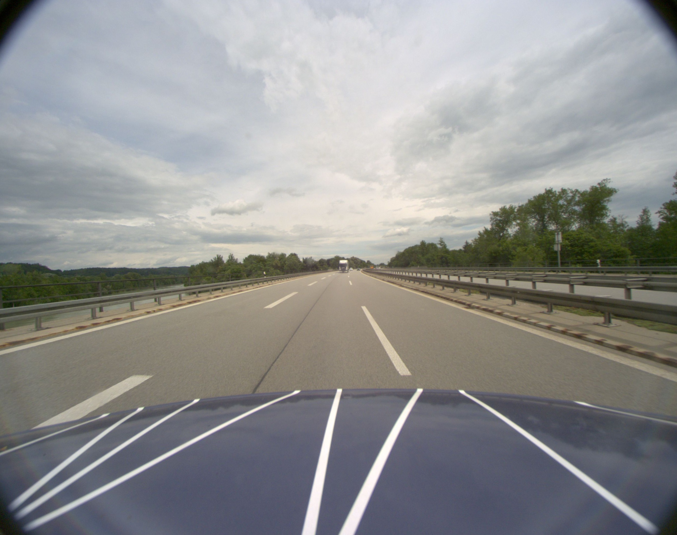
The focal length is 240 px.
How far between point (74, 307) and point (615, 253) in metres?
74.9

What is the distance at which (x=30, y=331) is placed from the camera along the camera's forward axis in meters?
6.45

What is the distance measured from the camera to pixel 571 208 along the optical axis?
67.2m

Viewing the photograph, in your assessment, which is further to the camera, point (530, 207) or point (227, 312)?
point (530, 207)

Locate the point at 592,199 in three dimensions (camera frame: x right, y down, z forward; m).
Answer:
(71.21, -19.76, 67.10)

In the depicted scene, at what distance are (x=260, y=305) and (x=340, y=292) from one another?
6.05m

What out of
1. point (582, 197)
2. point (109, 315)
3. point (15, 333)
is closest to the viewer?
point (15, 333)

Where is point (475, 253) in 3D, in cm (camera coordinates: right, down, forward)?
(4152, -520, 7266)

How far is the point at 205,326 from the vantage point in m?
6.94

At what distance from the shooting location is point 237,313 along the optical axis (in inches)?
348

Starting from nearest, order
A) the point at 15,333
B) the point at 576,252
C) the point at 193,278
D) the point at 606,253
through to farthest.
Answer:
the point at 15,333, the point at 193,278, the point at 606,253, the point at 576,252

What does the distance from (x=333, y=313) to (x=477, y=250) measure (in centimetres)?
7855

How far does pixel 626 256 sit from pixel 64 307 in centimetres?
7628

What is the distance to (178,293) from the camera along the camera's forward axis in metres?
10.9

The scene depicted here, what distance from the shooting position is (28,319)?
5.64 meters

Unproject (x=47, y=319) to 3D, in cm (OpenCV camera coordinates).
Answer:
(-729, 122, 592)

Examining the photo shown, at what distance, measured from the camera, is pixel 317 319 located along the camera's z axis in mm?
7650

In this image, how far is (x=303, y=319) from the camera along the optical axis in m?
7.81

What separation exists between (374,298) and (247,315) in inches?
243

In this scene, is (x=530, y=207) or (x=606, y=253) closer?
(x=606, y=253)

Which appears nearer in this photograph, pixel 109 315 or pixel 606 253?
pixel 109 315

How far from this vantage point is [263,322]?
7344 millimetres

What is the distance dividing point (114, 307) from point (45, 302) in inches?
60.0
